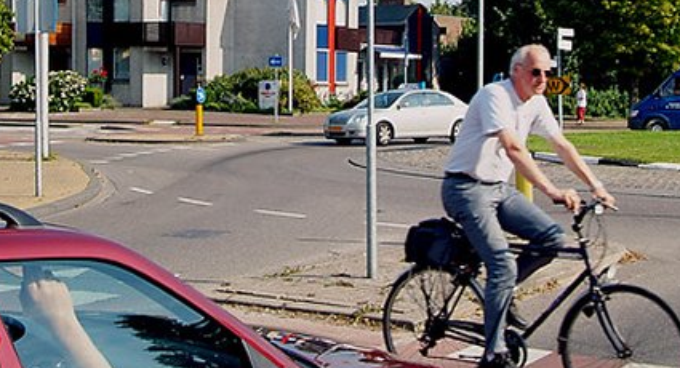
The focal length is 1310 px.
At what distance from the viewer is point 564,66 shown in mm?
56424

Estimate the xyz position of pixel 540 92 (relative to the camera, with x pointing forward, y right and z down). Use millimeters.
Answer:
(7385, 1133, -521)

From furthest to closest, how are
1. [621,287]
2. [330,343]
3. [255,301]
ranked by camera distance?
[255,301] > [621,287] > [330,343]

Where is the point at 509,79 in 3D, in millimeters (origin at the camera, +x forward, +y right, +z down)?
(7338, 954, -589)

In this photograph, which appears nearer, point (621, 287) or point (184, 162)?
point (621, 287)

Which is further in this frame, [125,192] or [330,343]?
[125,192]

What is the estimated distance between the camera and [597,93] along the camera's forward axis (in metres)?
57.9

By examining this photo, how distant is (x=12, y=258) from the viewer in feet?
10.8

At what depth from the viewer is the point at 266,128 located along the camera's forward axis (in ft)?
145

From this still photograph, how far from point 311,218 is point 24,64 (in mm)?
51759

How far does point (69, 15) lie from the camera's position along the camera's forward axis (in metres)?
66.8

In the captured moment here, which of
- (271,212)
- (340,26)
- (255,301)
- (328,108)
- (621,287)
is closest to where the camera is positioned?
(621,287)

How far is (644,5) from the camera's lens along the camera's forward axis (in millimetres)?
54127

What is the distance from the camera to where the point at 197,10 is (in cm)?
6645

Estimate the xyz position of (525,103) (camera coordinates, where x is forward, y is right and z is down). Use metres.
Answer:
(7.40, 1.05, -0.46)

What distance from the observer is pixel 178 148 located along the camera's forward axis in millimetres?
32493

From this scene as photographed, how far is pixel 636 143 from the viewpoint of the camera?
31481mm

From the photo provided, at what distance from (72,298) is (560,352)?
419 centimetres

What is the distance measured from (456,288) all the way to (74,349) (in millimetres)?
4251

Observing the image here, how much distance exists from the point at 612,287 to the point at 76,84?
172 ft

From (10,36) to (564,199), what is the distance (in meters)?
52.8

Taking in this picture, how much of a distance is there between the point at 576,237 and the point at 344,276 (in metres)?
4.71

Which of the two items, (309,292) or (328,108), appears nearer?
(309,292)
